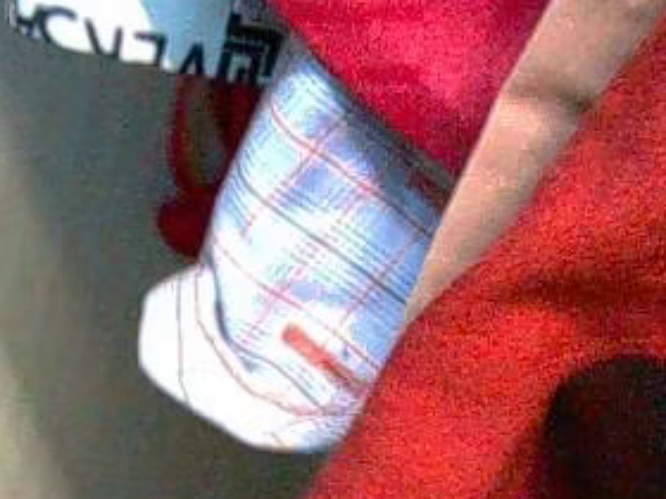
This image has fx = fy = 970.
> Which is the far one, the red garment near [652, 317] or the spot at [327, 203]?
spot at [327, 203]
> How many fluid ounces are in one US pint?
16 fluid ounces
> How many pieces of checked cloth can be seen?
There is one piece of checked cloth.
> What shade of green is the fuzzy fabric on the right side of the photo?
It's red, not green.
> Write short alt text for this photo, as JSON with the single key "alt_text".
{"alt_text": "Blurry close-up of a pale blue and white plaid cloth between red fabrics, with part of a white item with black lettering at the top left."}
